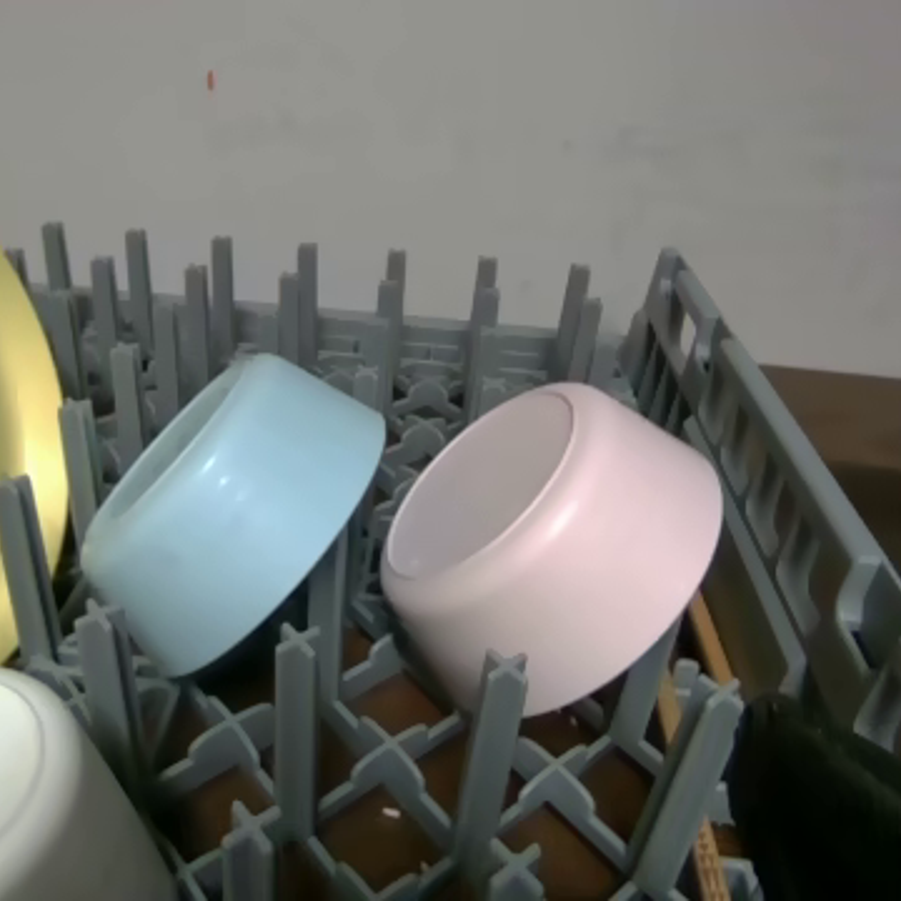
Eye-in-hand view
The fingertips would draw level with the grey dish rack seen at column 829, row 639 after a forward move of 12.3 cm.
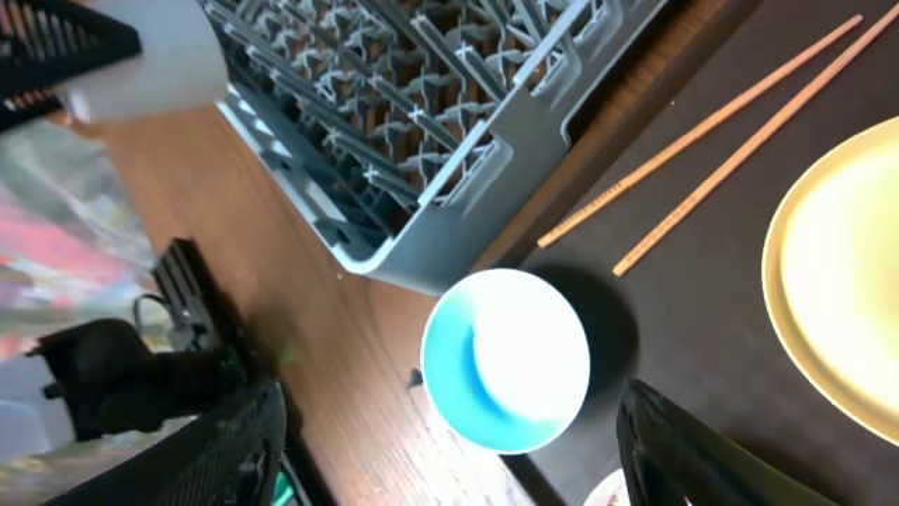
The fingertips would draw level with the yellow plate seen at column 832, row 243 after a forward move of 17.1 cm.
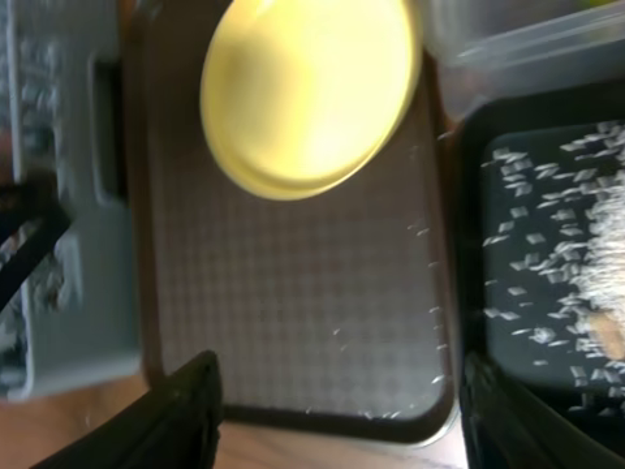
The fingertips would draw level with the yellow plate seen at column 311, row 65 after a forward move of 28.0 cm.
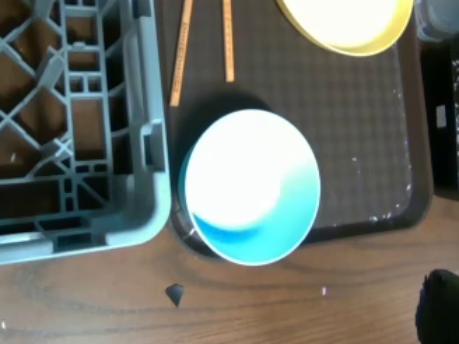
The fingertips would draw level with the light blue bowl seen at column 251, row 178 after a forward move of 27.0 cm.
